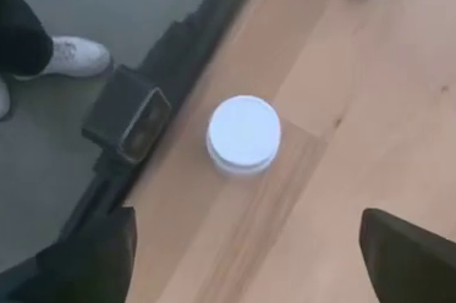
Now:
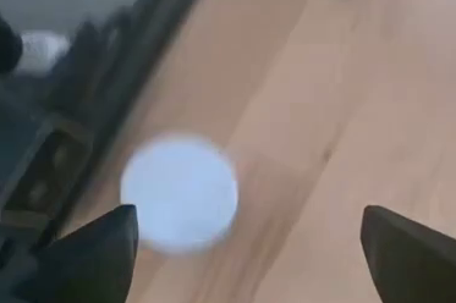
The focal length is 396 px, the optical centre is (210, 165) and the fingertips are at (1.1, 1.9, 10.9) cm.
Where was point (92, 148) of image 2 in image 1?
[168, 114]
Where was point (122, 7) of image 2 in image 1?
[188, 14]
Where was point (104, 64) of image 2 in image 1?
[178, 52]
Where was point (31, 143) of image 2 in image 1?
[144, 99]
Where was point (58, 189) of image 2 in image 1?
[148, 140]
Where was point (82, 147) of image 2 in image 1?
[165, 111]
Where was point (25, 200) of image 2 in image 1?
[130, 143]
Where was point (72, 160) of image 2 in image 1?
[159, 120]
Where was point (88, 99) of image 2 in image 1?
[169, 76]
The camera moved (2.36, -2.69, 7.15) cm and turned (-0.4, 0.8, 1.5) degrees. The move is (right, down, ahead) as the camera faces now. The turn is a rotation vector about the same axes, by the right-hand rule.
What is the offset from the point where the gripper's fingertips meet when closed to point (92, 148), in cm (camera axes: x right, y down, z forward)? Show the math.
Match in image 1: (168, 114)
Lens distortion: small
Corrected for the turn = (168, 114) rotated by (0.4, -0.8, -1.5) degrees = (161, 112)
Parallax in x = 161 - 92 = 69 px
Pixels from centre = 161 - 210 = -49 px
Depth = (focal length × move right - pixels from centre × move ahead) / parallax = (396 × 2.36 - (-49) × 7.15) / 69 = (934.56 - (-350.35)) / 69 = 1284.91 / 69 = 18.6 cm
Right of the camera = (x - centre x) × depth / focal length = (92 - 210) × 18.6 / 396 = -5.5 cm
Down from the camera = (y - centre y) × depth / focal length = (148 - 165) × 18.6 / 396 = -0.8 cm
Offset = (right, down, depth) - fingertips = (-5.5, -0.8, 18.6) - (1.1, 1.9, 10.9) = (-6.6, -2.7, 7.7) cm
If I closed now, would that point be between the fingertips? no
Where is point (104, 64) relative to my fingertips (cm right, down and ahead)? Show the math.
Match in image 1: (178, 52)
Lens distortion: small
Corrected for the turn = (178, 52) rotated by (0.4, -0.8, -1.5) degrees = (169, 50)
Parallax in x = 169 - 104 = 65 px
Pixels from centre = 169 - 210 = -41 px
Depth = (focal length × move right - pixels from centre × move ahead) / parallax = (396 × 2.36 - (-41) × 7.15) / 65 = (934.56 - (-293.15)) / 65 = 1227.71 / 65 = 18.9 cm
Right of the camera = (x - centre x) × depth / focal length = (104 - 210) × 18.9 / 396 = -5.1 cm
Down from the camera = (y - centre y) × depth / focal length = (64 - 165) × 18.9 / 396 = -4.8 cm
Offset = (right, down, depth) - fingertips = (-5.1, -4.8, 18.9) - (1.1, 1.9, 10.9) = (-6.2, -6.7, 8.0) cm
If I closed now, would that point be between the fingertips? no
